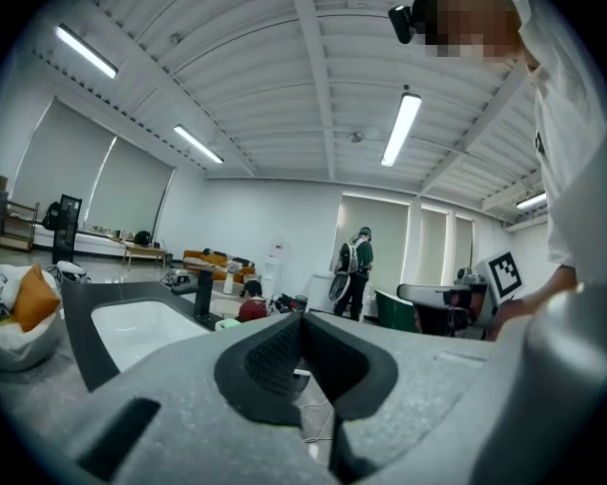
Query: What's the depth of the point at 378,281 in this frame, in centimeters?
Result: Approximately 307.8 cm.
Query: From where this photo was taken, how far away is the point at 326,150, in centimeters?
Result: Approximately 222.2 cm.
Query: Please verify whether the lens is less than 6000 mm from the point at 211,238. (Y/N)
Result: Y.
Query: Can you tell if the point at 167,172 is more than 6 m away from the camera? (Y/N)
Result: N.
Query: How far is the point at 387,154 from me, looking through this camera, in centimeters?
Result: Approximately 178.6 cm.
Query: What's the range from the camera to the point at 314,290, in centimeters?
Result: Approximately 261.9 cm.
